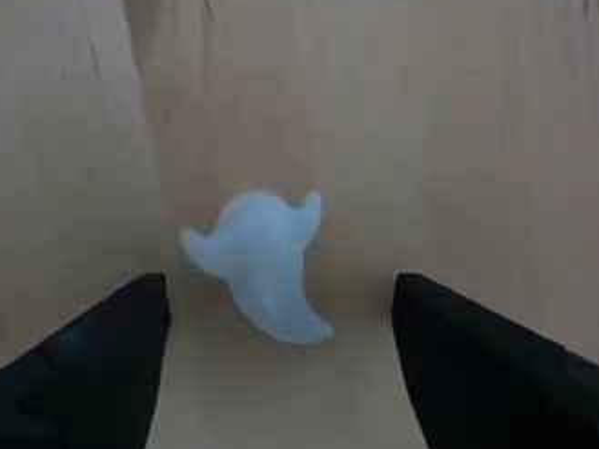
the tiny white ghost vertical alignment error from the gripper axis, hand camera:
0.009 m up
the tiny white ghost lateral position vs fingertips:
0.004 m to the left
